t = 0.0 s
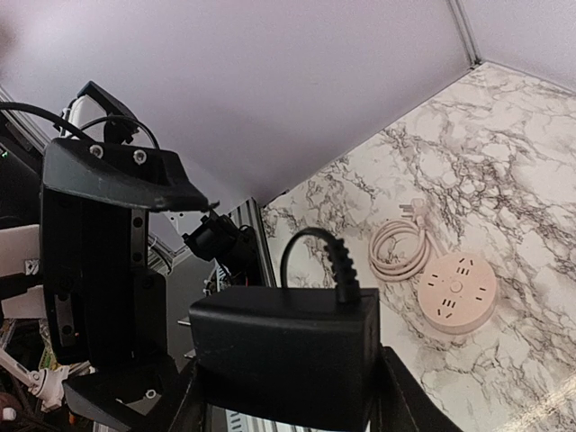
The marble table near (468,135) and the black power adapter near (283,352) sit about 23.1 inches from each other.
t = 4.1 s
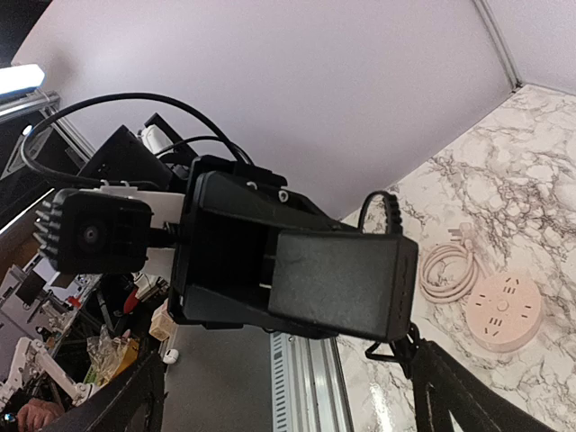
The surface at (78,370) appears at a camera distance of 94.8 inches.
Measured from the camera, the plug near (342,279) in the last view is 3.9 inches away.
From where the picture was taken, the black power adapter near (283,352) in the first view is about 2.7 inches away.
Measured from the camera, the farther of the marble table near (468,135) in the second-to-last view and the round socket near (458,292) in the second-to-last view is the marble table.
